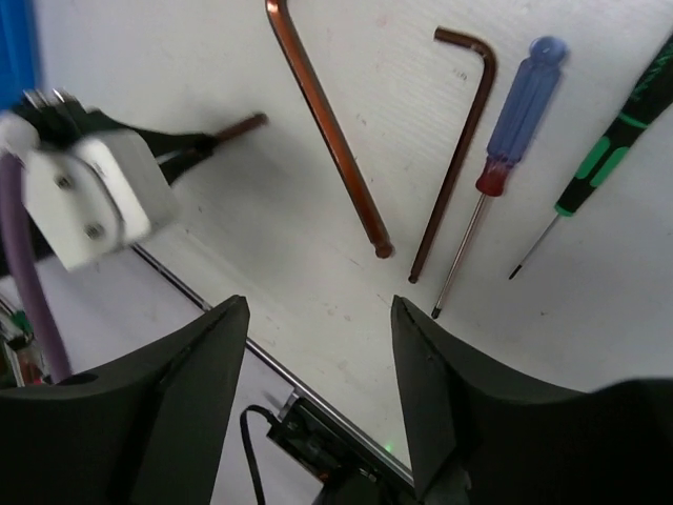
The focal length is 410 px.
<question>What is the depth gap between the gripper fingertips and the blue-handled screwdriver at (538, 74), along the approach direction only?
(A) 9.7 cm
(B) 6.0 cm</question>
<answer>(A) 9.7 cm</answer>
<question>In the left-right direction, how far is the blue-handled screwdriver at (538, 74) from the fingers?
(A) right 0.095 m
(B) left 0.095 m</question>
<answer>(A) right 0.095 m</answer>
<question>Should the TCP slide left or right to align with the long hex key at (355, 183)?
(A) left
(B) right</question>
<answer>(B) right</answer>
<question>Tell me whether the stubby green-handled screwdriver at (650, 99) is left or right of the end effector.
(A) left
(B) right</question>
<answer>(B) right</answer>
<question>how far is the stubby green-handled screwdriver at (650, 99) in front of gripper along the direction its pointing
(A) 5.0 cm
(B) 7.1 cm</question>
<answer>(B) 7.1 cm</answer>
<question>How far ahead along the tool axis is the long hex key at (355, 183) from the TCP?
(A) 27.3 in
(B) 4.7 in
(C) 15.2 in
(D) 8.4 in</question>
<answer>(B) 4.7 in</answer>
